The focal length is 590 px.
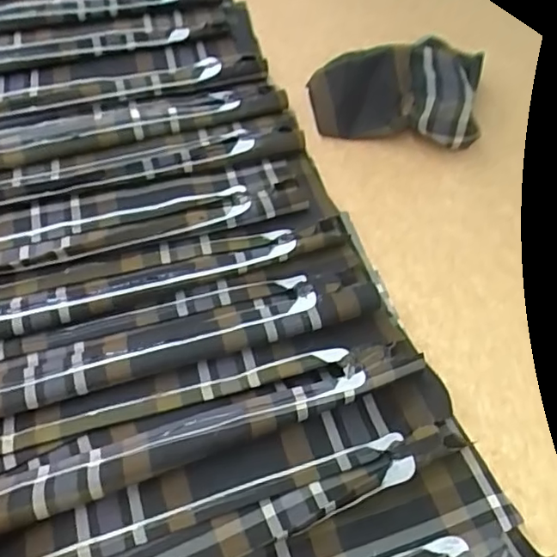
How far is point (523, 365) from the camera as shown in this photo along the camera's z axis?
0.357 metres

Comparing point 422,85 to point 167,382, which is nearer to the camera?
point 167,382

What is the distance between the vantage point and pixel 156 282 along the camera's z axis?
1.207ft

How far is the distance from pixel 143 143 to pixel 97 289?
129 mm

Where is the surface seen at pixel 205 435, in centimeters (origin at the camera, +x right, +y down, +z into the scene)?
(-3.9, 8.3, 31.1)

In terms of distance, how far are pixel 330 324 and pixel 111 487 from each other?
0.499 feet

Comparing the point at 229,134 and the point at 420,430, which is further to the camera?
the point at 229,134

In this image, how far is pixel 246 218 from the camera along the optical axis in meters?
0.397

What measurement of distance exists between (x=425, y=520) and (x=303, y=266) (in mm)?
164

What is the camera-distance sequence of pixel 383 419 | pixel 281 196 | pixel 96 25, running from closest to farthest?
pixel 383 419
pixel 281 196
pixel 96 25

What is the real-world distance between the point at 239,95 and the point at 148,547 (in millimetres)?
328

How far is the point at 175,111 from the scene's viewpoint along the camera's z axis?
1.458 ft

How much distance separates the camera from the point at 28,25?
0.498 meters

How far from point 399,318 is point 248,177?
0.147m

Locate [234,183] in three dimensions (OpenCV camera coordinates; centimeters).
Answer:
(-3.2, -6.8, 42.0)

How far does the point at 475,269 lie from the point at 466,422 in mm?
103

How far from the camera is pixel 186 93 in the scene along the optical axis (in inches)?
18.05

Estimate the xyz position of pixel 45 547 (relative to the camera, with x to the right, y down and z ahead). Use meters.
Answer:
(-0.117, 0.135, 0.295)

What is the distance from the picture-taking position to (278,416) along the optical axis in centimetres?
31.8

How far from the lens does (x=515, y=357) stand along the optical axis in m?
0.360

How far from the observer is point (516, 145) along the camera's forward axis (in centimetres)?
44.8

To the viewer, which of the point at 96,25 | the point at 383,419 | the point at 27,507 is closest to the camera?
the point at 27,507

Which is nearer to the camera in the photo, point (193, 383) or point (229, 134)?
point (193, 383)
